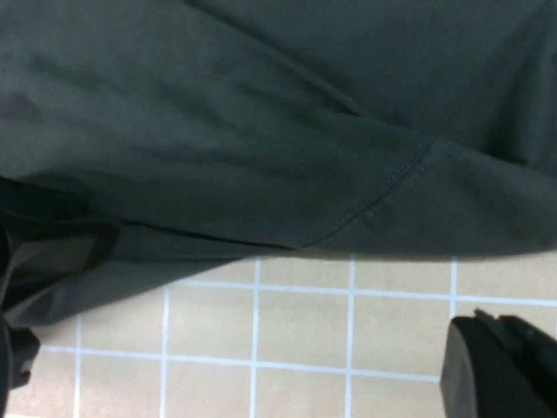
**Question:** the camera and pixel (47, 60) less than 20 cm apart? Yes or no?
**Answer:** No.

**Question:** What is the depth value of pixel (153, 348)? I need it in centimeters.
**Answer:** 27.5 cm.

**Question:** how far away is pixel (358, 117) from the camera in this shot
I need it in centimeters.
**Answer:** 25.9 cm.

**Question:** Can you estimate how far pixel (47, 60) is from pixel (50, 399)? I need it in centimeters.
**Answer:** 18.3 cm.

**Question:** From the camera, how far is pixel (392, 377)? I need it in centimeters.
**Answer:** 25.3 cm.

